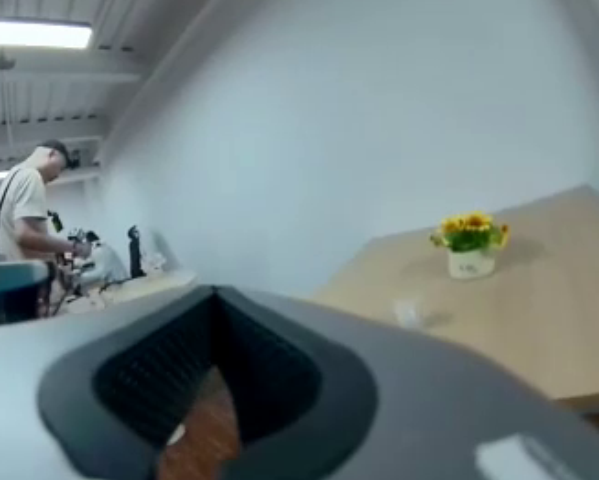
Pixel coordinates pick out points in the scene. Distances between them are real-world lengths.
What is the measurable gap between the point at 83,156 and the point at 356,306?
191.67 inches

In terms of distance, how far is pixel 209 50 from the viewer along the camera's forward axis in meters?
1.619

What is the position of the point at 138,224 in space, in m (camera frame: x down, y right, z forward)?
(-0.116, -2.072, 3.220)

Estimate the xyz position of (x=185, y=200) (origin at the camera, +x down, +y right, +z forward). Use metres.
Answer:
(-0.336, -1.038, 2.397)

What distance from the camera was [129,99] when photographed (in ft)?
7.577

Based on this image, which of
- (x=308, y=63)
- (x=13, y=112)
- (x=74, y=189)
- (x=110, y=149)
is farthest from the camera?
(x=74, y=189)

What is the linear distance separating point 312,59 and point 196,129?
1150 millimetres

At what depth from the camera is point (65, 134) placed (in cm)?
252.3

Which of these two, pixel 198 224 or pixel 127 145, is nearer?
pixel 198 224

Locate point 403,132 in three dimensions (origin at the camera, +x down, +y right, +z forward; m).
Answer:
(-0.470, 0.510, 1.253)

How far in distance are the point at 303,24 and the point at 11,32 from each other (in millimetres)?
1609

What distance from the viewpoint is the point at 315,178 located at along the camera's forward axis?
1.595 metres

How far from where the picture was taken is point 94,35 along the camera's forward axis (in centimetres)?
140.4

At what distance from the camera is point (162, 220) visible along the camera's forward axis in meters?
2.782

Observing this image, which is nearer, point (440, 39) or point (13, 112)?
point (440, 39)

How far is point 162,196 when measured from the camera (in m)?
2.638

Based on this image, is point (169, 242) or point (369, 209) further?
point (169, 242)

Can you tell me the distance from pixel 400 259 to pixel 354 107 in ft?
2.492

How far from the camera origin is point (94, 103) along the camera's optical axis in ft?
8.259

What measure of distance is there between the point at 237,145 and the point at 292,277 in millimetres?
996

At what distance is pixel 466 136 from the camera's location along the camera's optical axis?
111.9 centimetres

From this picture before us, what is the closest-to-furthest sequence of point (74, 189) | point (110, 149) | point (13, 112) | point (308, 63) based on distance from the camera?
1. point (308, 63)
2. point (13, 112)
3. point (110, 149)
4. point (74, 189)

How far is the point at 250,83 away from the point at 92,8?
142.8cm
